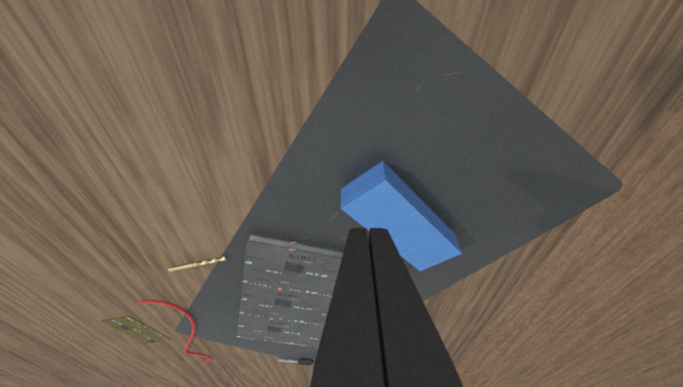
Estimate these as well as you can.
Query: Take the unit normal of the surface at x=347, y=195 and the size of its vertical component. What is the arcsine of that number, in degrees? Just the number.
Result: 0
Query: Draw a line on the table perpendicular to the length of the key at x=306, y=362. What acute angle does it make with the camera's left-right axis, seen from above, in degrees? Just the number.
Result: 83
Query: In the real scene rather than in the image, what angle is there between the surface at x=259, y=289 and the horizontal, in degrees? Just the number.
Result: 0
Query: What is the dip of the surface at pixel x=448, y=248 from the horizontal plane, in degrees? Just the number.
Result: 1
